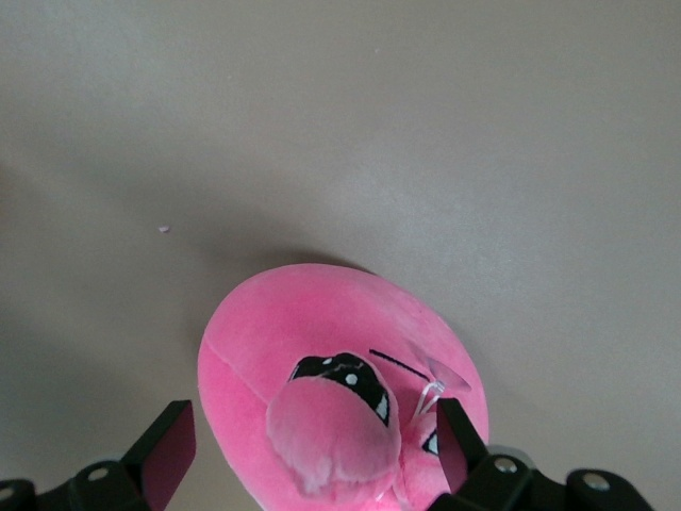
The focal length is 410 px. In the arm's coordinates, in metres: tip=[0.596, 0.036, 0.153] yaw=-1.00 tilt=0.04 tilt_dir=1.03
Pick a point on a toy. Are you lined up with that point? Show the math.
Toy: pixel (327, 366)
Where the gripper would land: (315, 407)
Error right in the picture ~ 0.005 m
Error up in the picture ~ 0.019 m
Picture right, in the arm's axes = (cos(yaw), sin(yaw)) = (cos(-1.00), sin(-1.00)) = (0.540, -0.841)
Picture up, in the arm's axes = (-sin(yaw), cos(yaw)) = (0.841, 0.540)
Move = error right * picture right + error up * picture up = 0.005 * (0.540, -0.841) + 0.019 * (0.841, 0.540) = (0.019, 0.006) m
New position = tip + move = (0.596, 0.036) + (0.019, 0.006) = (0.615, 0.042) m
Distance to move = sqrt(0.019**2 + 0.006**2) = 0.01992 m
Lined up (within 0.02 m)? 0.01992 < 0.02, so yes
